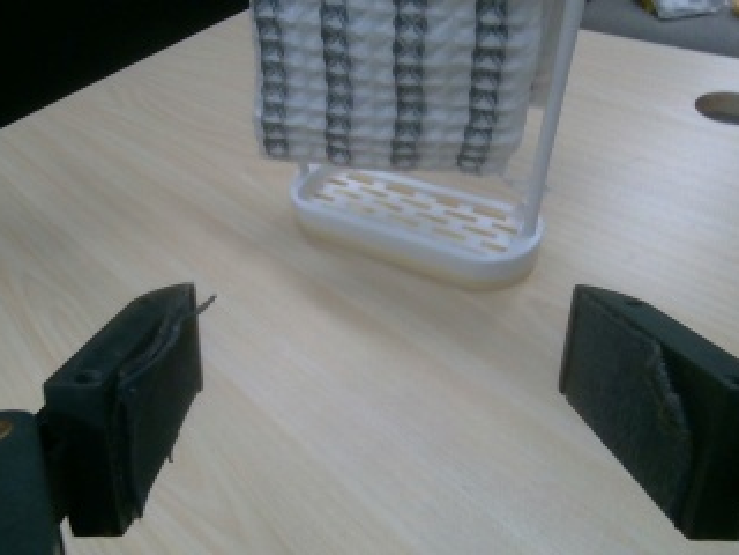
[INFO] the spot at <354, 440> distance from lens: 244mm
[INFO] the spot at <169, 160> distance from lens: 419mm
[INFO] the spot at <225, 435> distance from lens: 249mm
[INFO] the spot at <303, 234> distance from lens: 344mm
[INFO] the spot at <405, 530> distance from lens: 215mm
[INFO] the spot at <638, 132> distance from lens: 393mm
